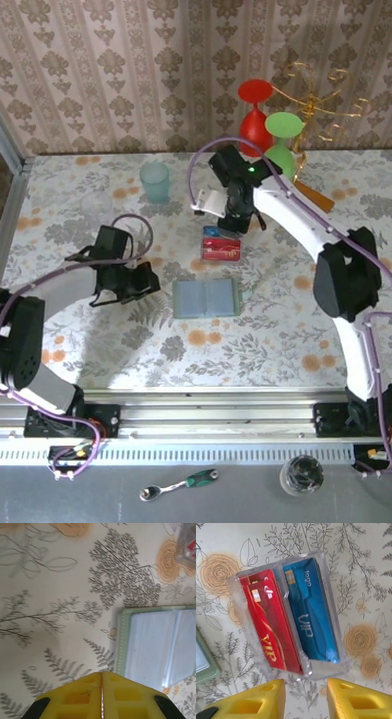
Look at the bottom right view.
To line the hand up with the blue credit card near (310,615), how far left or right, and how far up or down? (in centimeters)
0.4cm right and 1.2cm up.
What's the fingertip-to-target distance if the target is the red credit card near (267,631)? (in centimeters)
It's 8.2cm.
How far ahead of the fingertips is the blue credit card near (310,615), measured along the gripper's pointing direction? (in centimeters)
6.6cm.
